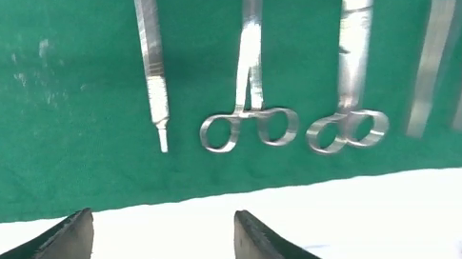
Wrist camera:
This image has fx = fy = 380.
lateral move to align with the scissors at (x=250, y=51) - Right by 4.7cm
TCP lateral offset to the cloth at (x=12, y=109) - Left by 9.7cm
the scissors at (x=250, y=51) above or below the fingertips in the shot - Above
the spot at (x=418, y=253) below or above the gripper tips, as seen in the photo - Below
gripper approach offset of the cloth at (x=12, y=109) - 9.1cm
